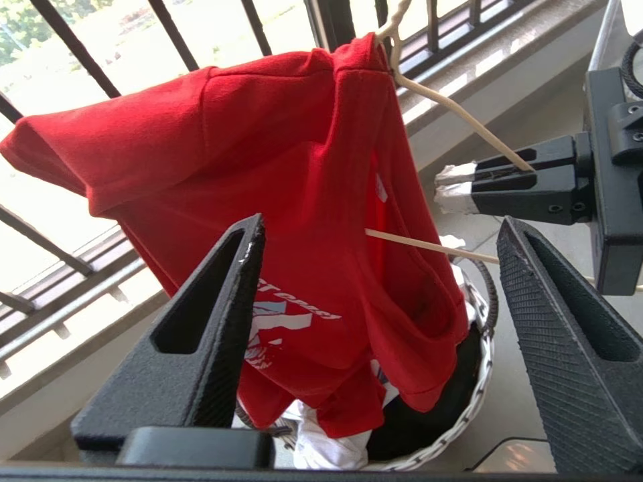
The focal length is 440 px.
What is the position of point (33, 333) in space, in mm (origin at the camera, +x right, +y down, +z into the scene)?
(-595, 193, 929)

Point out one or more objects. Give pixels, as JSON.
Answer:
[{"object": "garment", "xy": [289, 201]}]

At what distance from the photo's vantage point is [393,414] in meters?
0.67

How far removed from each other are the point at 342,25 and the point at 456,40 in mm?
309

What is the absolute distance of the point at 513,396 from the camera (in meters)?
0.92

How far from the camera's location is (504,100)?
1.16 meters

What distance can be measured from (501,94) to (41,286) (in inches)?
46.66

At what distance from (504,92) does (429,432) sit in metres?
0.90

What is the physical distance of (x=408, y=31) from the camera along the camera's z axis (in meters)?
1.05

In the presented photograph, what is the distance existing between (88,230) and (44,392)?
0.35 meters

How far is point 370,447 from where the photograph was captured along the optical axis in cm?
67.1

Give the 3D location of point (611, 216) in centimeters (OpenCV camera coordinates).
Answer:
(13.1, -1.1, 19.0)

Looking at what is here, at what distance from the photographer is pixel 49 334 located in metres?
0.94

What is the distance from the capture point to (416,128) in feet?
3.44

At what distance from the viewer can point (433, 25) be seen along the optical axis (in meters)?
0.98
